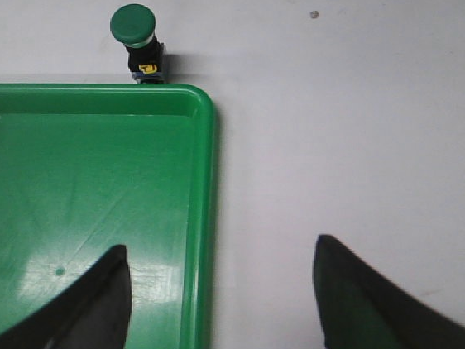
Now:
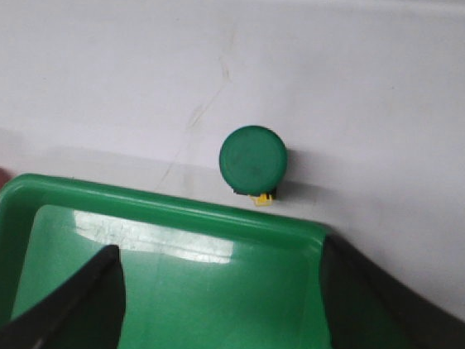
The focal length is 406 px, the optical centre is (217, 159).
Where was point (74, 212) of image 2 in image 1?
[14, 116]
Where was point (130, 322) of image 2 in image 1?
[60, 185]
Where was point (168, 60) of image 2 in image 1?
[83, 11]
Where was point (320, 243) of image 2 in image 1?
[193, 94]
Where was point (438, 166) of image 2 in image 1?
[272, 51]
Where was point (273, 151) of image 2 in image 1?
[145, 16]
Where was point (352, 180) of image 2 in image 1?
[217, 67]
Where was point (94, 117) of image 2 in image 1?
[29, 52]
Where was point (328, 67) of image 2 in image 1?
[195, 2]
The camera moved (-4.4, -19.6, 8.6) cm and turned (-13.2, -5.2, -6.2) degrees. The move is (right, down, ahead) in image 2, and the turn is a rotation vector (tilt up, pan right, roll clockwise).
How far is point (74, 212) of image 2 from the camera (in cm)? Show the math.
Match in image 1: (14, 116)
Lens distortion: small
With the camera's turn undone = (14, 116) rotated by (13.2, 5.2, 6.2) degrees = (59, 1)
Parallax in y = 1 - 212 = -211 px
Pixels from centre = 1 - 159 = -158 px
Depth = (focal length · move down - pixels from centre · move ahead) / parallax = (406 · (-19.6) - (-158) · 8.6) / (-211) = (-7957.6 - (-1358.8)) / (-211) = -6598.8 / (-211) = 31.3 cm
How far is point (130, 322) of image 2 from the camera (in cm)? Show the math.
Match in image 1: (60, 185)
Lens distortion: small
With the camera's turn undone = (60, 185) rotated by (13.2, 5.2, 6.2) degrees = (102, 77)
Parallax in y = 77 - 322 = -245 px
Pixels from centre = 77 - 159 = -82 px
Depth = (focal length · move down - pixels from centre · move ahead) / parallax = (406 · (-19.6) - (-82) · 8.6) / (-245) = (-7957.6 - (-705.2)) / (-245) = -7252.4 / (-245) = 29.6 cm
